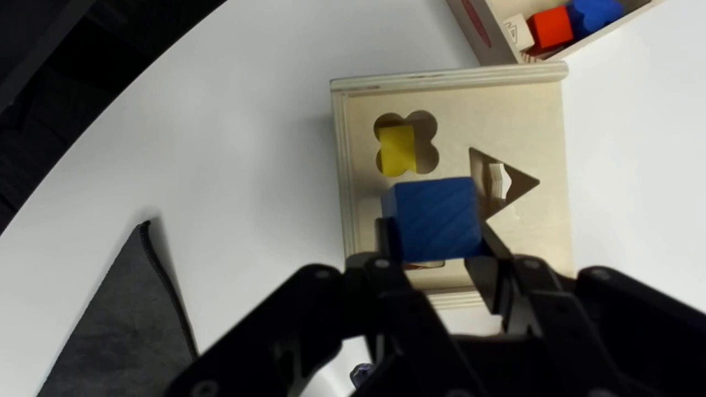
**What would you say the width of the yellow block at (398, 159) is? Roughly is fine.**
2 cm

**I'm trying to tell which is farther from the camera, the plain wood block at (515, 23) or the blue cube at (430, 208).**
the plain wood block

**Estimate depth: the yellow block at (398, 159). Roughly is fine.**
25 cm

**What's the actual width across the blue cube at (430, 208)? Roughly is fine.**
3 cm

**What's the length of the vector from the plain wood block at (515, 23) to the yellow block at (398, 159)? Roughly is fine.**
19 cm

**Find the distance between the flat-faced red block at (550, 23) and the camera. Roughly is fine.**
34 cm

